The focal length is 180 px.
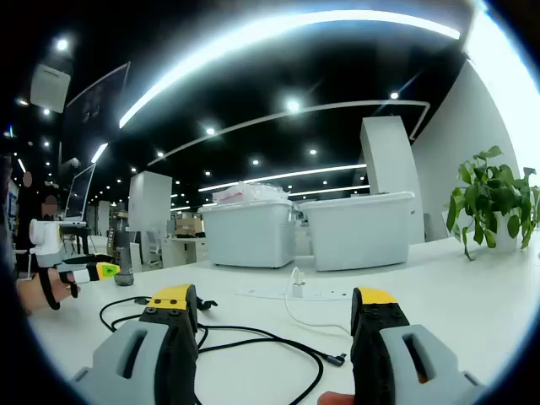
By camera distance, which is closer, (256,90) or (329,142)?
(256,90)

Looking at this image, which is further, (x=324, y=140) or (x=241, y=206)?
(x=324, y=140)

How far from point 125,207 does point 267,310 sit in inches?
241.46

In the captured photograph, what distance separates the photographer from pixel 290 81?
2205 mm

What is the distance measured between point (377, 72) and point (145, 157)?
5439 mm

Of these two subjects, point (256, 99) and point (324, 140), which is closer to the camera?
point (256, 99)

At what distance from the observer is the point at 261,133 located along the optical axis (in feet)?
12.045

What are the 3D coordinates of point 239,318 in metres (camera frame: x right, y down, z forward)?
(-0.072, 0.212, 0.271)

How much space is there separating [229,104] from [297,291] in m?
3.069

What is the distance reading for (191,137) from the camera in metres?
3.375

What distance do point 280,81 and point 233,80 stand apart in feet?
2.299

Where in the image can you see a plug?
(339, 359)

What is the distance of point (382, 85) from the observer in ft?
6.548

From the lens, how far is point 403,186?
221.7cm

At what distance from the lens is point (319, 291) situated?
1.281ft

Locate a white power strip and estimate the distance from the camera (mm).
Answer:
(317, 295), 366 mm

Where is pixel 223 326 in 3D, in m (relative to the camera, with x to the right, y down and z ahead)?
(-0.089, 0.201, 0.229)

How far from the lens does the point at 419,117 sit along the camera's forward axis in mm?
2442

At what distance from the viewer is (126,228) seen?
380 millimetres
